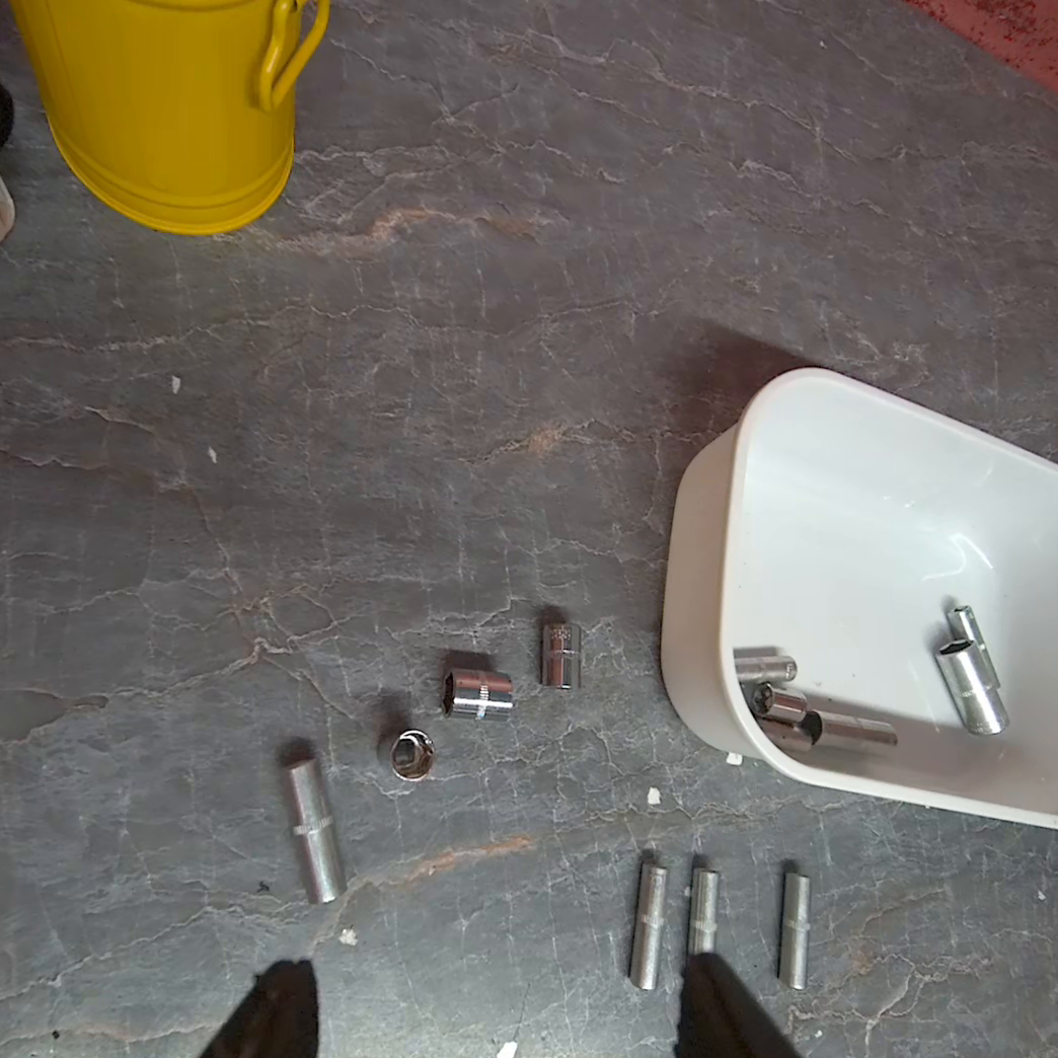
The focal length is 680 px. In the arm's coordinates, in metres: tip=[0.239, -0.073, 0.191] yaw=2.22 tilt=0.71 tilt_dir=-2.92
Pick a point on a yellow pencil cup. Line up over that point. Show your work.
Yellow pencil cup: at (161, 78)
Going straight down, the gripper lands at: (338, 823)
Gap right in the image ≈ -0.069 m
Gap up in the image ≈ 0.217 m
Image right, in the arm's axes = (cos(yaw), sin(yaw)) = (cos(2.22), sin(2.22)) = (-0.605, 0.797)
Image up, in the arm's axes = (-sin(yaw), cos(yaw)) = (-0.797, -0.605)
Move = gap right × image right + gap up × image up = -0.069 × (-0.605, 0.797) + 0.217 × (-0.797, -0.605) = (-0.131, -0.186) m
Target = tip + move = (0.239, -0.073) + (-0.131, -0.186) = (0.108, -0.259) m
Distance to move = √((-0.131)² + (-0.186)²) = 0.228 m
Lined up before moving (within 0.02 m)? 0.228 ≥ 0.02, so no
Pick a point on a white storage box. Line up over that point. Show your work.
White storage box: at (857, 513)
Going straight down, the gripper lands at: (338, 823)
Gap right in the image ≈ 0.275 m
Gap up in the image ≈ 0.142 m
Image right, in the arm's axes = (cos(yaw), sin(yaw)) = (cos(2.22), sin(2.22)) = (-0.605, 0.797)
Image up, in the arm's axes = (-sin(yaw), cos(yaw)) = (-0.797, -0.605)
Move = gap right × image right + gap up × image up = 0.275 × (-0.605, 0.797) + 0.142 × (-0.797, -0.605) = (-0.280, 0.133) m
Target = tip + move = (0.239, -0.073) + (-0.280, 0.133) = (-0.041, 0.060) m
Distance to move = √((-0.280)² + 0.133²) = 0.310 m
Lined up before moving (within 0.02 m)? 0.310 ≥ 0.02, so no
